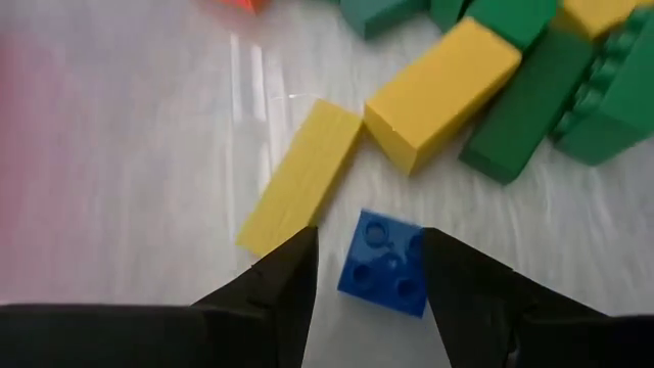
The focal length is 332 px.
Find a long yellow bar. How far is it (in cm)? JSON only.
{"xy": [300, 177], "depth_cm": 14.0}
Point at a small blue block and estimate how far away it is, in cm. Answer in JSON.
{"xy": [384, 264], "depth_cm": 11.9}
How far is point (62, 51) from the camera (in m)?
0.191
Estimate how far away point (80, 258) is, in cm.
15.2
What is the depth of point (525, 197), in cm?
14.4
